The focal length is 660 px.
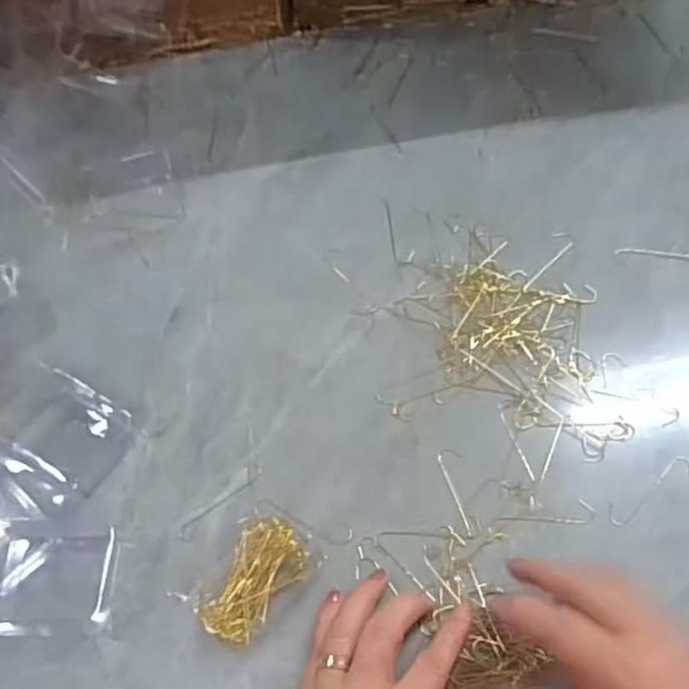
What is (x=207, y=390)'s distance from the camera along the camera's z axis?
1.496 ft

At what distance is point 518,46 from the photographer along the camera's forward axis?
23.82 inches

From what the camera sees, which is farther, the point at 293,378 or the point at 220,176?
the point at 220,176

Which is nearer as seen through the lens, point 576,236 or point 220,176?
point 576,236

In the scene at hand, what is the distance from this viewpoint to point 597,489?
1.239 feet

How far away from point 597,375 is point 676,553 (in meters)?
0.124

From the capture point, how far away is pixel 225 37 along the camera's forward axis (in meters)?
0.687

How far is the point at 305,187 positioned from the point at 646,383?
0.961 feet

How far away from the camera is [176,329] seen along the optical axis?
1.605 feet

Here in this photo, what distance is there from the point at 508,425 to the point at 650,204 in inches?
8.29

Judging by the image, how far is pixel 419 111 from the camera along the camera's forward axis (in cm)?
57.3

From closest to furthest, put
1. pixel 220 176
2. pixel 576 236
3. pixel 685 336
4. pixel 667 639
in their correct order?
pixel 667 639
pixel 685 336
pixel 576 236
pixel 220 176

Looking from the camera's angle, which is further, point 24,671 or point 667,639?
point 24,671

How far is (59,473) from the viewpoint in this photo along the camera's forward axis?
43.2cm

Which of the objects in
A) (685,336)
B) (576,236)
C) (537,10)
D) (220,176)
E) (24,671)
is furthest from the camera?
(537,10)

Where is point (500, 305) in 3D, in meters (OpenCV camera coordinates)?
(0.108, -0.024, 0.457)

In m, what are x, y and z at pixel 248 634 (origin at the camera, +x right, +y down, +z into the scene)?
(-0.053, 0.161, 0.349)

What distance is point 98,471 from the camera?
43.2 cm

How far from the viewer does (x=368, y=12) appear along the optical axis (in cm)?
65.9

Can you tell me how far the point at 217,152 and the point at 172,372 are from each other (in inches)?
7.98

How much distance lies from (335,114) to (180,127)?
5.03 inches

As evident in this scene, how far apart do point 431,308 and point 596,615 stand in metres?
0.248

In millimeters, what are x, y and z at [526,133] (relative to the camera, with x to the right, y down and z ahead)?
(144, -158, 546)
